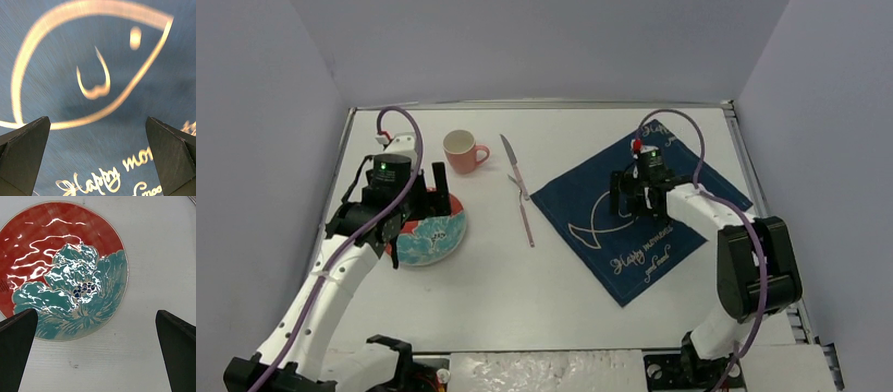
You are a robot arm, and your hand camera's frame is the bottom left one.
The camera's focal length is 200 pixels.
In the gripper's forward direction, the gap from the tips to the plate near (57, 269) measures fifteen centimetres.
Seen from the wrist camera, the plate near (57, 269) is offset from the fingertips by seven centimetres left.
